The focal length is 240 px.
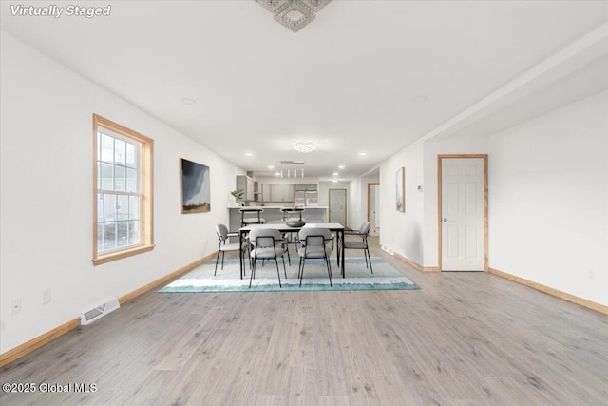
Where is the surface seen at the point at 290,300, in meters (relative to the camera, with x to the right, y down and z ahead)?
(-0.17, 1.21, 3.01)

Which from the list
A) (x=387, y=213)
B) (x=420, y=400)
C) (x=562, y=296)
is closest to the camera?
(x=420, y=400)

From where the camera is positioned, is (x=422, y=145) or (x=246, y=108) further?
(x=422, y=145)

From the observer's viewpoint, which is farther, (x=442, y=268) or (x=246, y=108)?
(x=442, y=268)

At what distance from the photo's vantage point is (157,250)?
3.54 m

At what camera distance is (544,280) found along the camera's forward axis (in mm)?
3295

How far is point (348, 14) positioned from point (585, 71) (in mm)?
2393

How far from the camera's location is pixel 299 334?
2.23 metres

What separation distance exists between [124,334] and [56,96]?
2.23m

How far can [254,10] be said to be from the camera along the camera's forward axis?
5.14 ft

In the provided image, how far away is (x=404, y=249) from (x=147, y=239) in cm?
473

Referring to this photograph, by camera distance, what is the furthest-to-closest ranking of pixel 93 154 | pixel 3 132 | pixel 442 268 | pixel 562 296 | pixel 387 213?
pixel 387 213 > pixel 442 268 > pixel 562 296 > pixel 93 154 > pixel 3 132

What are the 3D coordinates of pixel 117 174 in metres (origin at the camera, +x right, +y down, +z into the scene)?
(-2.30, -0.35, 3.00)

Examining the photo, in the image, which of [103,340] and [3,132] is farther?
[103,340]

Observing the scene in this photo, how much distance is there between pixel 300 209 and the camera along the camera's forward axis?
14.4 feet

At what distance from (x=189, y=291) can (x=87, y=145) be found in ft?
6.85

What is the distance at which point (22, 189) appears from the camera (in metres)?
1.91

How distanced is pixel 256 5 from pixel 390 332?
9.12 feet

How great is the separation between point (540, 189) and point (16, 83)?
5.78 m

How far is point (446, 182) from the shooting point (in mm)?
4316

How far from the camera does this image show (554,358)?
6.11 ft

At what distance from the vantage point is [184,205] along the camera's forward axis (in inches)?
169

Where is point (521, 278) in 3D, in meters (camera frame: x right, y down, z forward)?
(3.26, 1.13, 3.65)
